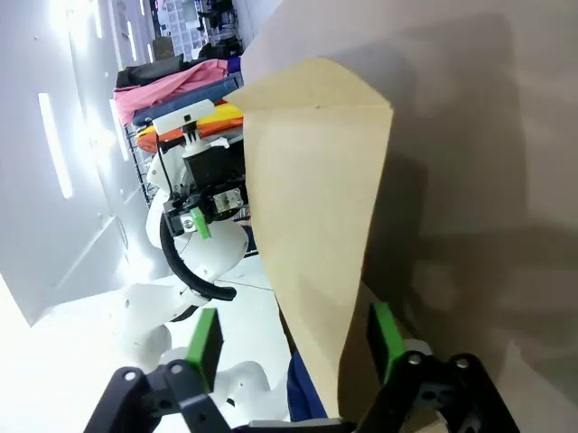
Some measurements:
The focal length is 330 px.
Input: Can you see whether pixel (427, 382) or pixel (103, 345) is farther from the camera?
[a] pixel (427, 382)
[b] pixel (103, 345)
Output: [b]
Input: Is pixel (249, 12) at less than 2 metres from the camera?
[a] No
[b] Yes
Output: [a]
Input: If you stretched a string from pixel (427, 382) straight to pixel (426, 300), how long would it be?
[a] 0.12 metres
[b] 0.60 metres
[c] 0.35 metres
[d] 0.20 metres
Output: [a]
